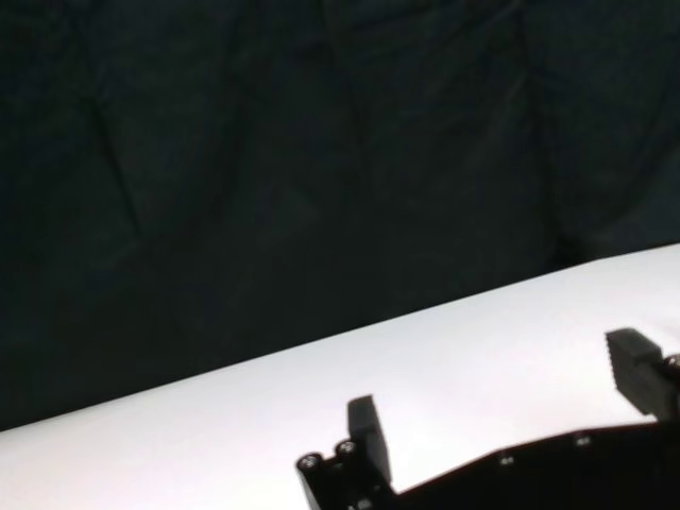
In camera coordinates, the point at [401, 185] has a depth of 570 mm.
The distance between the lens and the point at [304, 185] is 557 mm.
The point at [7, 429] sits 586 mm from the camera.
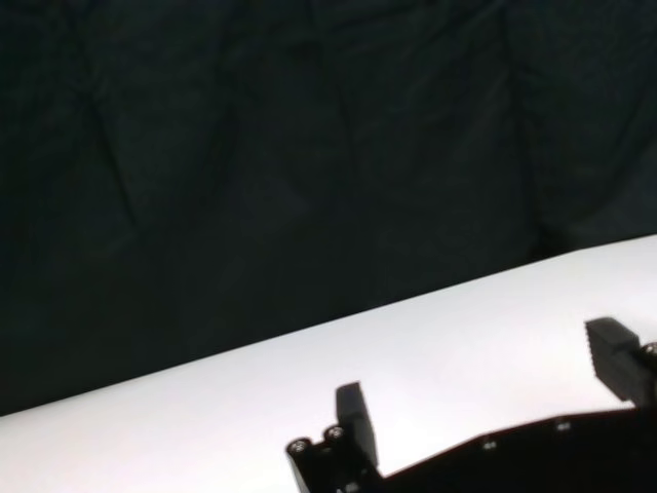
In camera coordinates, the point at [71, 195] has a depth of 532 mm.
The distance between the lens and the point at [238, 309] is 591 mm.
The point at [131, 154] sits 527 mm from the camera.
